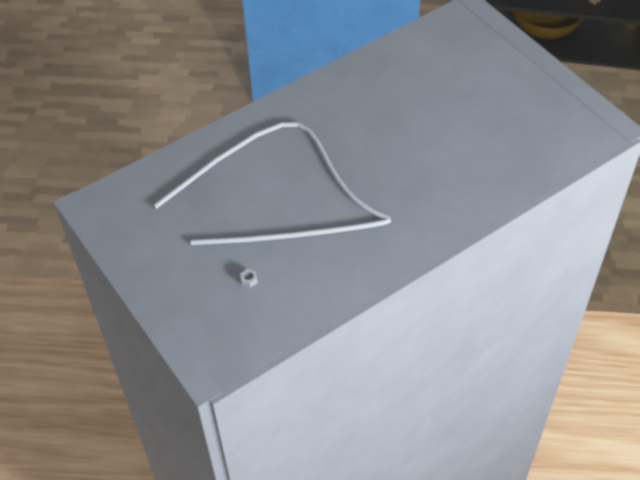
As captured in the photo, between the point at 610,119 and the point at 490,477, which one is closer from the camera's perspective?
the point at 610,119

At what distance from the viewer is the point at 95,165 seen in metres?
2.454

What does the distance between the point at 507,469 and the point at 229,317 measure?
1.842 feet

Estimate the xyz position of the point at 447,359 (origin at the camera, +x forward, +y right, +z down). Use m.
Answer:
(0.761, 0.095, 0.089)

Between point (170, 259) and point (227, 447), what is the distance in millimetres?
124

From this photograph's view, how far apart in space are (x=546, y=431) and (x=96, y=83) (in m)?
1.736

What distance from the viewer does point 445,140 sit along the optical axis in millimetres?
706

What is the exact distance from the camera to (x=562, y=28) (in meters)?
2.585

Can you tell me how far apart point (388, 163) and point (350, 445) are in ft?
0.715

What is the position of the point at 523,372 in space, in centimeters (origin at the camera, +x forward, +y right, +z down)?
(89.1, 17.8, 11.6)

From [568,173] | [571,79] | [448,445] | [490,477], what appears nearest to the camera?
[568,173]

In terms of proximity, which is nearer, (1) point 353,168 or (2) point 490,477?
(1) point 353,168

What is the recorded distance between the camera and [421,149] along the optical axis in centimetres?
70.2

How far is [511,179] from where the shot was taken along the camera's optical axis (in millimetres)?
684

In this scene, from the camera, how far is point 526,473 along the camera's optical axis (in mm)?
1144

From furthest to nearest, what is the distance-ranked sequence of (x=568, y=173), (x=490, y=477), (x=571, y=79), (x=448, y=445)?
(x=490, y=477) > (x=448, y=445) > (x=571, y=79) > (x=568, y=173)

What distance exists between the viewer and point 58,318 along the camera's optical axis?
1.366 meters

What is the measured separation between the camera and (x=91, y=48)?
270.1cm

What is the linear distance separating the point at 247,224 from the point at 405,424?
23.6 centimetres

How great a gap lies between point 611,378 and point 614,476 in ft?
0.439

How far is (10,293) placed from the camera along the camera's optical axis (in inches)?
54.79

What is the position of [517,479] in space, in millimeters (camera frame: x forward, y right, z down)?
(1138, 221, 268)
